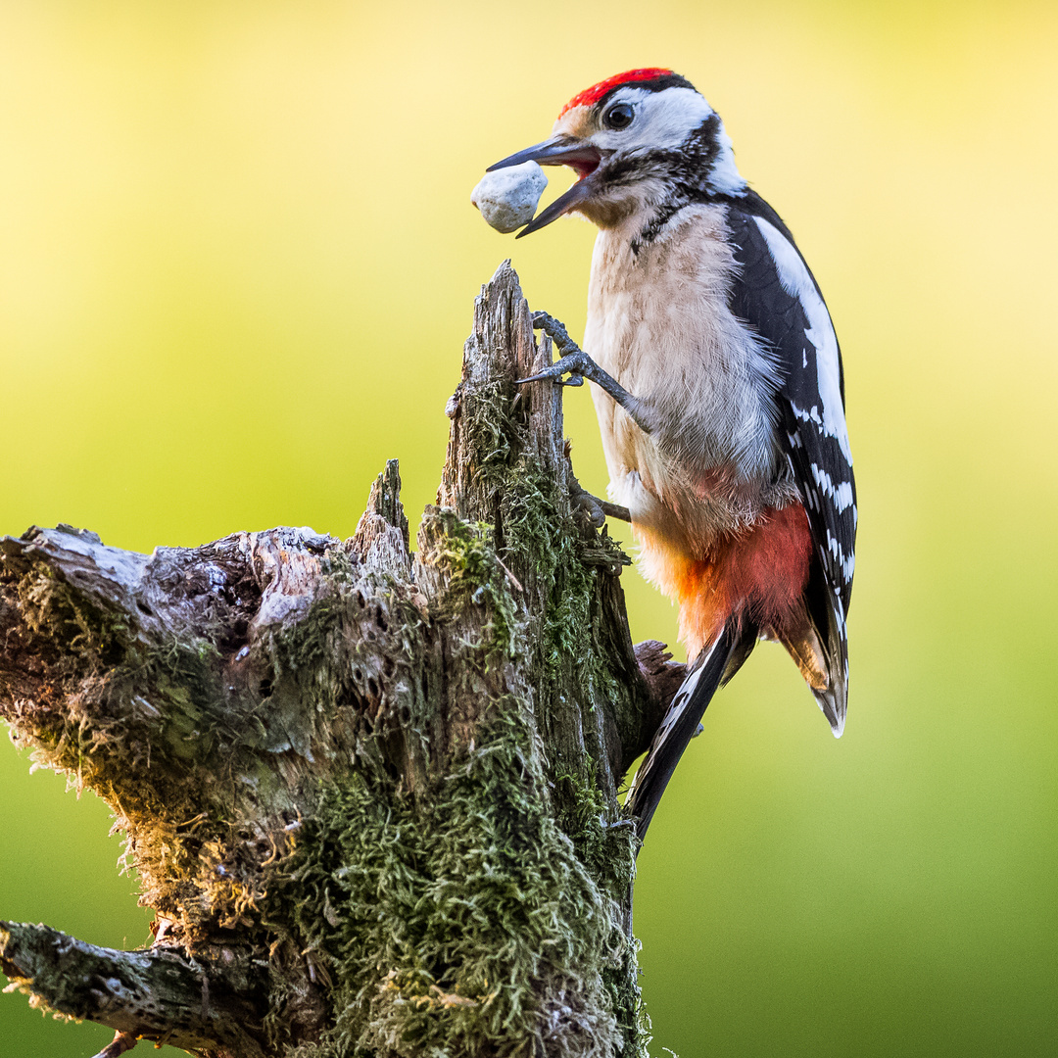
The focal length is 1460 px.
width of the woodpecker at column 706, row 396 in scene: 80 mm
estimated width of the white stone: 18 mm
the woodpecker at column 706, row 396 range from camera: 356 mm
